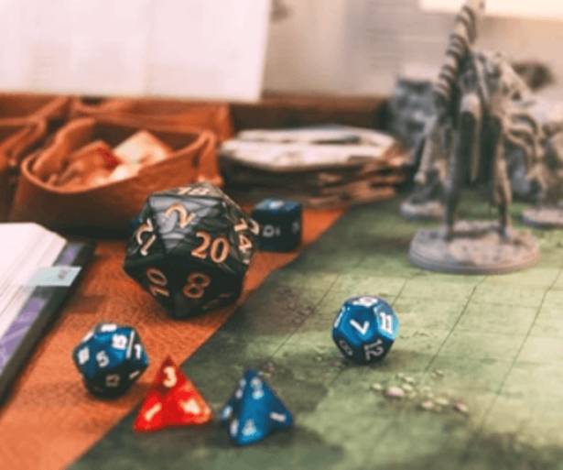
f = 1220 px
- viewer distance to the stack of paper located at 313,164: 55.3 cm
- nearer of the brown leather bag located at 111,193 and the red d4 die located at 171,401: the red d4 die
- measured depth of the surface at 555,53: 60.8 cm
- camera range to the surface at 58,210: 48.7 cm
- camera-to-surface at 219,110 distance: 60.3 cm
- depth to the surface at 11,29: 49.1 cm
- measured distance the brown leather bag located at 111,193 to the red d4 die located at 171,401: 14.8 cm
